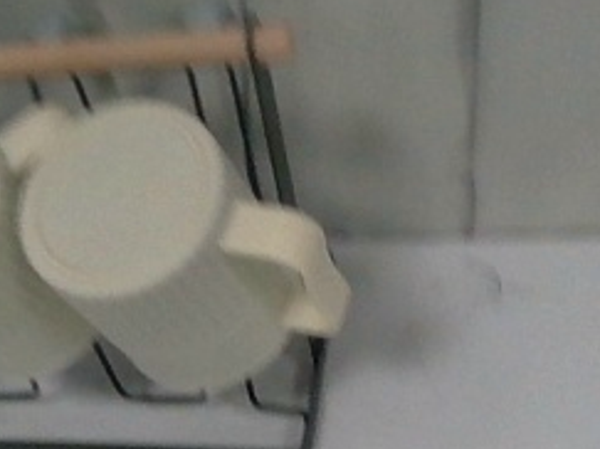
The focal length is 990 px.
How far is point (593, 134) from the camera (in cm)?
44.7
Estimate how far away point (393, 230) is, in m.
0.527
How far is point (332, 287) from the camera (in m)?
0.370
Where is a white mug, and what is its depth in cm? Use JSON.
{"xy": [144, 230], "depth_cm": 32.6}
